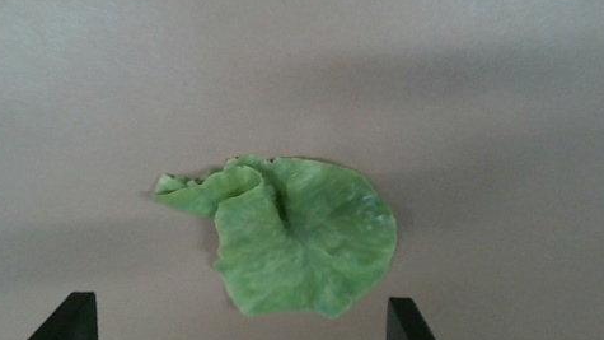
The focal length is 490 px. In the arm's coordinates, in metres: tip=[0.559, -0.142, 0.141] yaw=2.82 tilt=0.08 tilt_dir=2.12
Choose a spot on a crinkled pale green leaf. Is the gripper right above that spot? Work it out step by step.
Crinkled pale green leaf: at (308, 231)
Going straight down, the gripper lands at: (243, 207)
Gap right in the image: about 0.041 m
Gap up in the image: about -0.021 m
Image right, in the arm's axes = (cos(yaw), sin(yaw)) = (cos(2.82), sin(2.82)) = (-0.949, 0.316)
Image up, in the arm's axes = (-sin(yaw), cos(yaw)) = (-0.316, -0.949)
Move = gap right * image right + gap up * image up = 0.041 * (-0.949, 0.316) + (-0.021) * (-0.316, -0.949) = (-0.032, 0.033) m
New position = tip + move = (0.559, -0.142) + (-0.032, 0.033) = (0.527, -0.109) m
Length of the move = sqrt((-0.032)^2 + 0.033^2) = 0.046 m
Lined up (within 0.02 m)? 0.046 >= 0.02, so no
